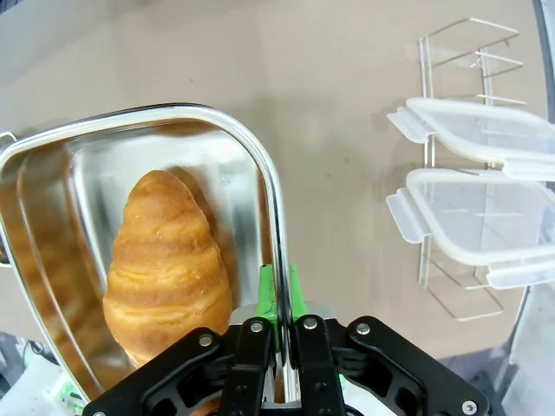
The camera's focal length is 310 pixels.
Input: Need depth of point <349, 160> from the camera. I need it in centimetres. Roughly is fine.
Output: 34 cm
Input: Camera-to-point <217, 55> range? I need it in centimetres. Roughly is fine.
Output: 31 cm
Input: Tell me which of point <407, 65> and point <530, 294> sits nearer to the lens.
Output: Point <407, 65>
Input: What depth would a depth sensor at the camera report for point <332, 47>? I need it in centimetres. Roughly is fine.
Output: 31 cm
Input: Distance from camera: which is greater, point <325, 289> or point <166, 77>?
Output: Point <325, 289>
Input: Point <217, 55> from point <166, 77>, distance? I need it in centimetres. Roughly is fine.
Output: 6 cm
